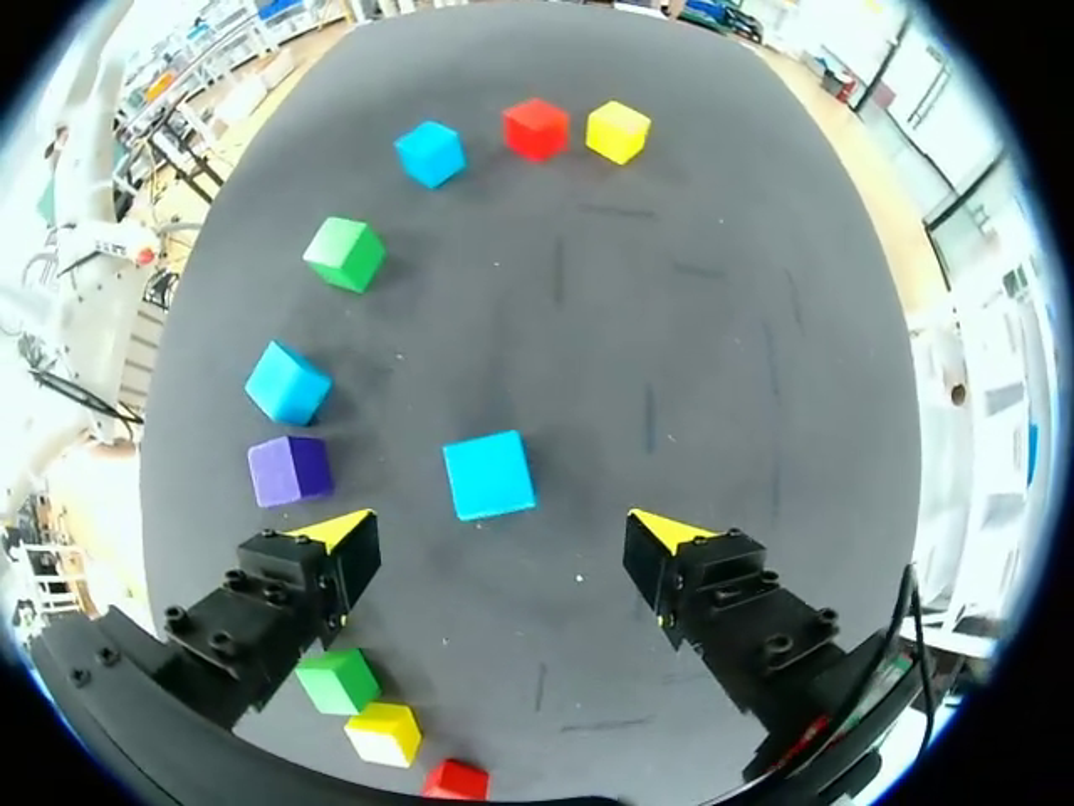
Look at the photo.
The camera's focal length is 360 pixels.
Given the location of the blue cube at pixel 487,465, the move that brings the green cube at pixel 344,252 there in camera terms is 76 millimetres right, 99 millimetres down and 22 millimetres back.
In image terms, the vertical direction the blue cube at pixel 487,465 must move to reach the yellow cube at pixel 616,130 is up.
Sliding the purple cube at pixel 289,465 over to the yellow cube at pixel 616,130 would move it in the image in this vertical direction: up.
